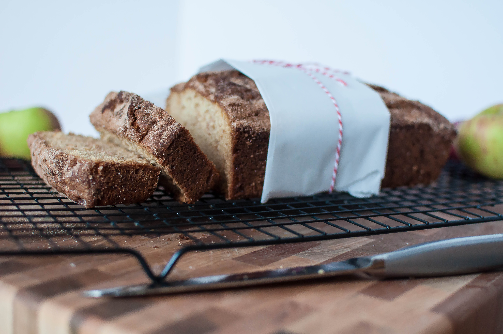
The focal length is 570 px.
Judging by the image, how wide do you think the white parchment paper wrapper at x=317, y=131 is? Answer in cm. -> 9.9 cm.
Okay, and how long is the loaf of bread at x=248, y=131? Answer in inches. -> 7.3 in.
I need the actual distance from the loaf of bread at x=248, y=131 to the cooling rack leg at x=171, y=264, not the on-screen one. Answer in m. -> 0.123 m.
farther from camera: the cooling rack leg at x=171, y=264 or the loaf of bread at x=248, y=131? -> The loaf of bread.
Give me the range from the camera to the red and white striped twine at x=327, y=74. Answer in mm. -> 403 mm.
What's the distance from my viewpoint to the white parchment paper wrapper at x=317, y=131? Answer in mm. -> 355 mm.
